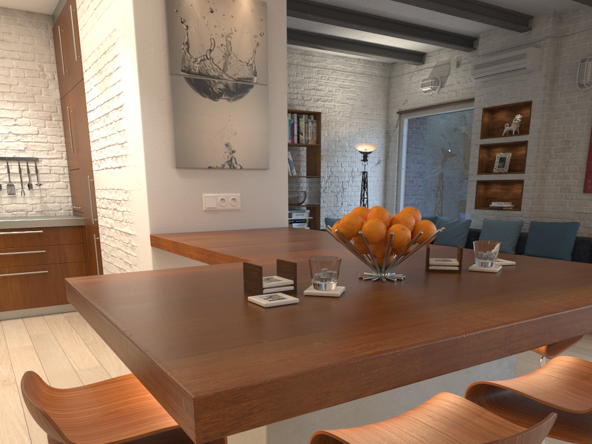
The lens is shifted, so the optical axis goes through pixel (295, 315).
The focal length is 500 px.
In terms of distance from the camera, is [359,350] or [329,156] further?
[329,156]

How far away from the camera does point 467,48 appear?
647cm

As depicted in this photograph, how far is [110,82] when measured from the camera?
3.38 metres

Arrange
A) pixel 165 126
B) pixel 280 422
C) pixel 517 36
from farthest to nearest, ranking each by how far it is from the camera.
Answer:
1. pixel 517 36
2. pixel 165 126
3. pixel 280 422

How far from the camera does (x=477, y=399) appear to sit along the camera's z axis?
1.46m

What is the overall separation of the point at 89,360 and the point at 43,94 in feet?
9.91

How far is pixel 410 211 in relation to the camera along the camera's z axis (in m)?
1.52

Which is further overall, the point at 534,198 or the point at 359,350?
the point at 534,198

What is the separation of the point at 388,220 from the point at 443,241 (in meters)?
5.49

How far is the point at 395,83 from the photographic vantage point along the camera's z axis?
779 centimetres

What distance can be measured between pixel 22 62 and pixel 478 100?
5.20 meters

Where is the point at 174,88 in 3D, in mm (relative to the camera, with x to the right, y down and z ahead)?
(-716, -1341, 2967)

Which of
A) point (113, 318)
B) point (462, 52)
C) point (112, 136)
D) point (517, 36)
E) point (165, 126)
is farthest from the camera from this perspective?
point (462, 52)

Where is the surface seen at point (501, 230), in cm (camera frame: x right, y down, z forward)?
(241, -99, 590)

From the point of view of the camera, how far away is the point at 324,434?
1145 mm

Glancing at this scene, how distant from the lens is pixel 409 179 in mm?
7951

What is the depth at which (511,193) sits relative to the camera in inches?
251

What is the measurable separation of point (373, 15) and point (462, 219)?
2.94m

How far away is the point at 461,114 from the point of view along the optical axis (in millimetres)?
6977

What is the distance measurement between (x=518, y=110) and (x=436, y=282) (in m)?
5.72

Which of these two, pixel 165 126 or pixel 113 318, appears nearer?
pixel 113 318

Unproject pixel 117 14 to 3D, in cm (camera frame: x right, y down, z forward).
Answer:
(-107, -181, 303)

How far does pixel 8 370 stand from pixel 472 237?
5354 mm
